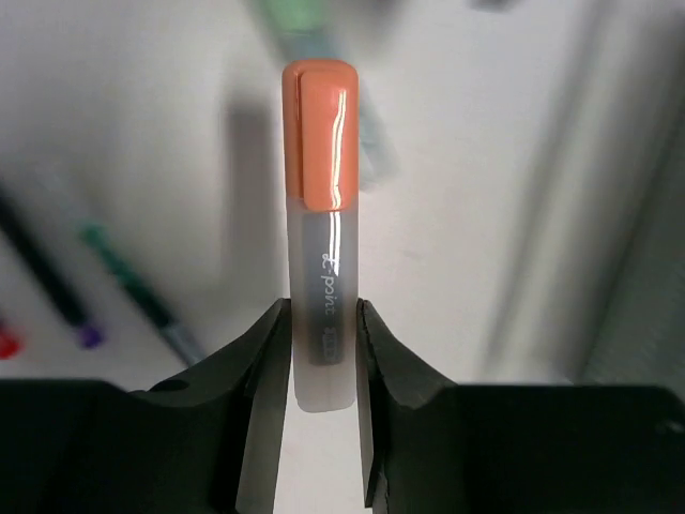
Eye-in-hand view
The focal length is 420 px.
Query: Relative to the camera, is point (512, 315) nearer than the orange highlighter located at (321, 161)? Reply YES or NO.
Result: NO
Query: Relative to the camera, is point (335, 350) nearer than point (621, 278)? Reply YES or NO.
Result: YES
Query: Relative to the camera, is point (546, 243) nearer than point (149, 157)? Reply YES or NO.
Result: NO
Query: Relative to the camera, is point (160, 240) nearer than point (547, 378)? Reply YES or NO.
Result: YES
